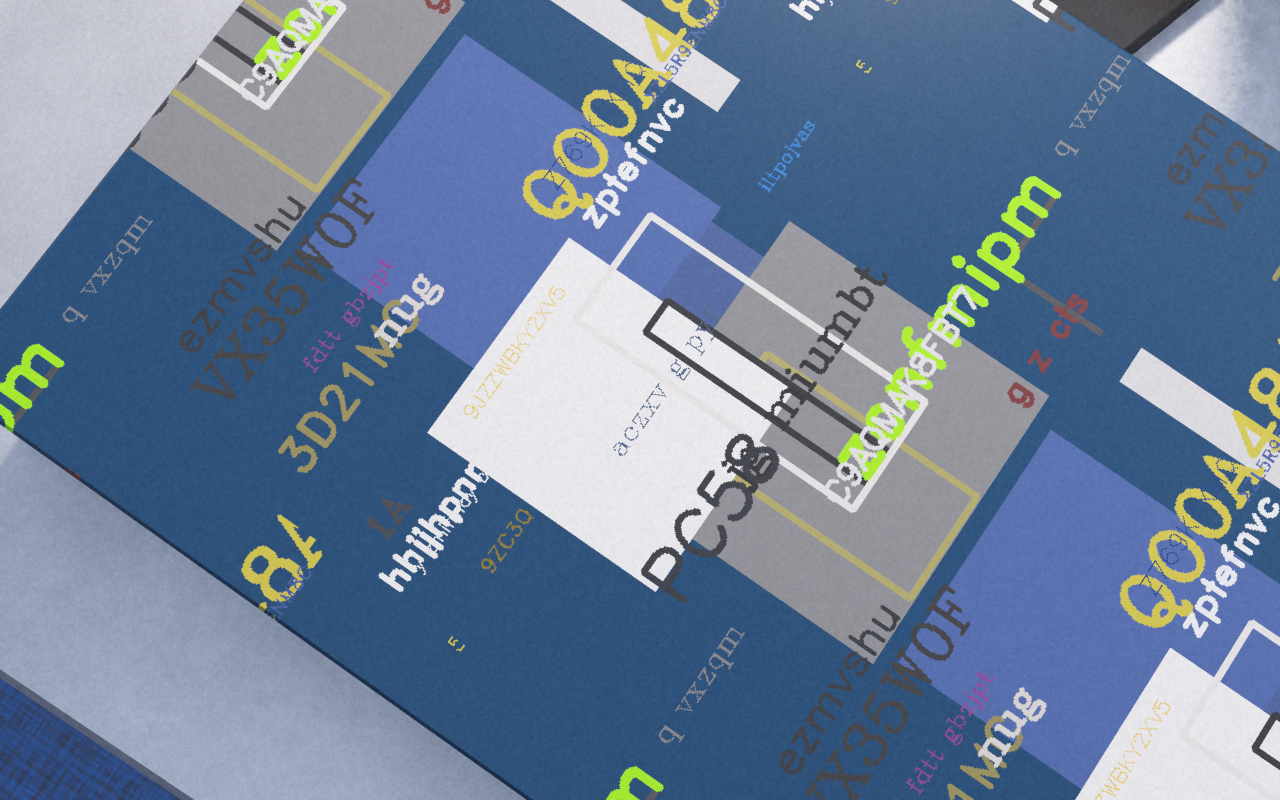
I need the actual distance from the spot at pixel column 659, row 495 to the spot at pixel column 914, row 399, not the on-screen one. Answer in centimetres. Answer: 5.7cm
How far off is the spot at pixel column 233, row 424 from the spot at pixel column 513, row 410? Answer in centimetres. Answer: 5.7cm
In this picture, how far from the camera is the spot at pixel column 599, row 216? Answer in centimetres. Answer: 34.7cm
